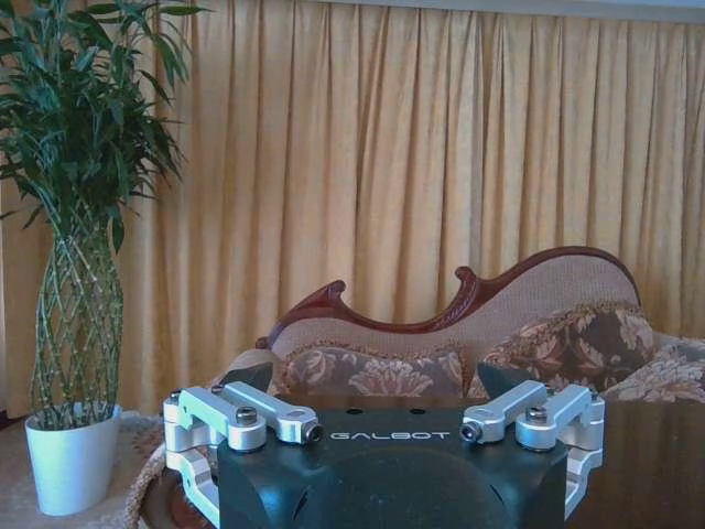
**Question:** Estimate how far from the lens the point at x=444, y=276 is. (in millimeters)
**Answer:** 2439 mm

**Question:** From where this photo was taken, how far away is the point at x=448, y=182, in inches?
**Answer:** 95.2 in

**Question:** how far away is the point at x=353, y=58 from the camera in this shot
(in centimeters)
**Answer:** 235.0 cm

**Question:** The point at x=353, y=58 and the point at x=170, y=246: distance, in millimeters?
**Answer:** 1428 mm

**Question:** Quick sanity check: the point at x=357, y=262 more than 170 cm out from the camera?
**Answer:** yes

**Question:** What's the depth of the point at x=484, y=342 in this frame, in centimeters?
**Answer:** 184.1 cm

